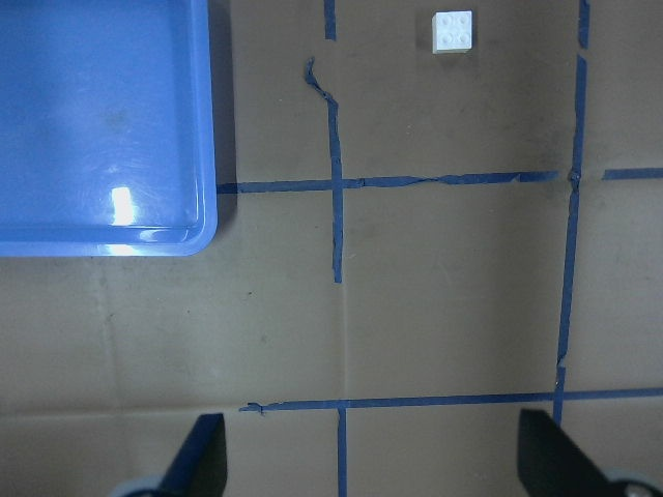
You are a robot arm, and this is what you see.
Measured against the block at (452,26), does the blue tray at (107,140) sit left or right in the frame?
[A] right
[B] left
B
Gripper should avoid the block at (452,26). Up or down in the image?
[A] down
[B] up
A
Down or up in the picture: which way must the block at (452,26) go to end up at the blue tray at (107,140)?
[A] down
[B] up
A
